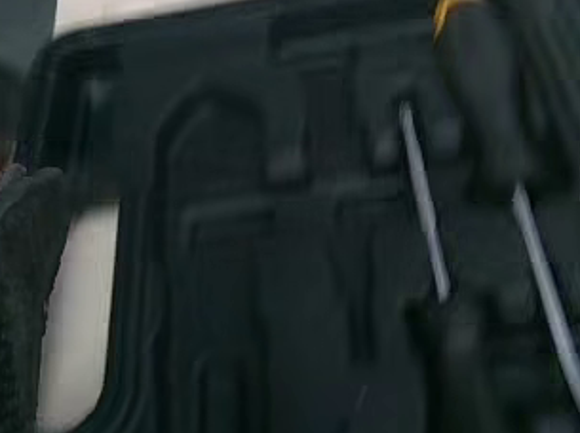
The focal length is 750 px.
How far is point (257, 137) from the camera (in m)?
0.263
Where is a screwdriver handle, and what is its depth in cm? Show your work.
Pixel: (476, 54)
Edge pixels: (455, 99), (515, 77)
Apparent size = sqrt((515 - 455)^2 + (99 - 77)^2) = 64 px
Physical size ≈ 2.1 cm
Distance from the camera = focal length * physical size / apparent size = 750 * 2.1 / 64 = 24.6 cm
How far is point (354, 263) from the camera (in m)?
0.223
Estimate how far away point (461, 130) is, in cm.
24.1
